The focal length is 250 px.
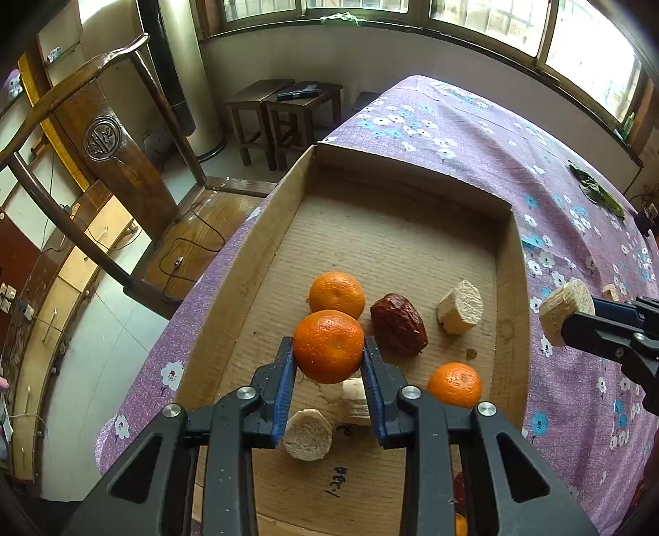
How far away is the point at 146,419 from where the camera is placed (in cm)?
13.5

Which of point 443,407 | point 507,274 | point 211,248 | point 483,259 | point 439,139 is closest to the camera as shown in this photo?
point 443,407

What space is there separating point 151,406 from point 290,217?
7.68 inches

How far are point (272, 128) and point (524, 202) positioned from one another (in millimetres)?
1266

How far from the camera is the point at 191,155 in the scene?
575 mm

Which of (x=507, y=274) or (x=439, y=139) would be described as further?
(x=439, y=139)

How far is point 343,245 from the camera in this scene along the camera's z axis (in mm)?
203

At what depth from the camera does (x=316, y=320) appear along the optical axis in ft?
0.366

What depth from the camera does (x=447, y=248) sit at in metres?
0.207

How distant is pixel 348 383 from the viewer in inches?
5.30

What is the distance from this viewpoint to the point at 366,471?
0.126 meters

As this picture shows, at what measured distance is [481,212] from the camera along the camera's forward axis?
212 millimetres

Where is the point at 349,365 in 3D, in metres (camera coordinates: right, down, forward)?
(0.008, 0.037, 0.103)

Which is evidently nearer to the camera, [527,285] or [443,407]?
[443,407]

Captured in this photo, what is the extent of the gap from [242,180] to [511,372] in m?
0.737

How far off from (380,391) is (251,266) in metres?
0.124

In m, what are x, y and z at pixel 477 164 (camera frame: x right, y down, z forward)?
(0.206, -0.157, 0.281)
